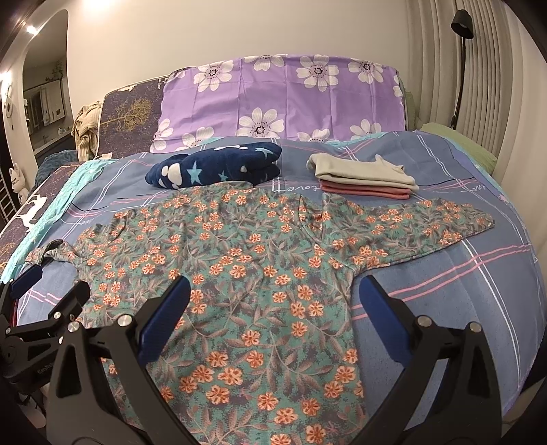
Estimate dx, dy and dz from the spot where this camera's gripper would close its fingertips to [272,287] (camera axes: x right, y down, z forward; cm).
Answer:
(-0.3, 4.9, 11.7)

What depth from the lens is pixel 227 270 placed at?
10.59 inches

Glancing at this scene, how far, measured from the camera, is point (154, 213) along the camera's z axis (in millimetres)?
387

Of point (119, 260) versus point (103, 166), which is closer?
point (119, 260)

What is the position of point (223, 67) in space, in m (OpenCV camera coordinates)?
(-0.291, -0.851, 0.954)

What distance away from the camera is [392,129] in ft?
3.268

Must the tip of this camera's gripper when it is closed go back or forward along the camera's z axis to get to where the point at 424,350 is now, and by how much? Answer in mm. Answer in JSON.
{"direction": "back", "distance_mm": 88}

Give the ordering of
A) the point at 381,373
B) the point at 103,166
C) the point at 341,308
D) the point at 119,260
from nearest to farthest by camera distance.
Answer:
the point at 381,373 < the point at 341,308 < the point at 119,260 < the point at 103,166

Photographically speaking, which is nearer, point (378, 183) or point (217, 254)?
point (217, 254)

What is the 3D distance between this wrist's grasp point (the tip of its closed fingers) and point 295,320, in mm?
113

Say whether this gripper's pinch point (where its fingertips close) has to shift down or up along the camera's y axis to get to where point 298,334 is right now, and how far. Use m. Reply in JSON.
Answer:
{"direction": "down", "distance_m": 0.087}

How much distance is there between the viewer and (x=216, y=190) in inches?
16.75

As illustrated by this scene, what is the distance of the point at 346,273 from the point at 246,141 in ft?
2.168

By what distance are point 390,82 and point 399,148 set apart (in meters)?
0.674

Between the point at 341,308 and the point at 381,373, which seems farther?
the point at 341,308

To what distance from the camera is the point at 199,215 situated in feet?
1.199

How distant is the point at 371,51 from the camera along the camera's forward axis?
958mm

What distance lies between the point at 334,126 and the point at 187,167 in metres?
0.820

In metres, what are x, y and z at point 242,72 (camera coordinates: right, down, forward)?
(-0.173, -0.795, 0.952)

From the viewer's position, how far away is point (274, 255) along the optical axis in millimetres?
289

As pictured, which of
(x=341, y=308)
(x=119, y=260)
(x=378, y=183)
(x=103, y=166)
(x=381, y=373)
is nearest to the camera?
(x=381, y=373)

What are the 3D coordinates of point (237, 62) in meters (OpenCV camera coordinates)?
(-0.210, -0.878, 0.942)

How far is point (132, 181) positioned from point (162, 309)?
73.4 centimetres

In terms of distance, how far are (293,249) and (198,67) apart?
1251 mm

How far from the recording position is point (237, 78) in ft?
3.141

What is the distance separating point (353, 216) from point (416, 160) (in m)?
0.503

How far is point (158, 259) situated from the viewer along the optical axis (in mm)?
280
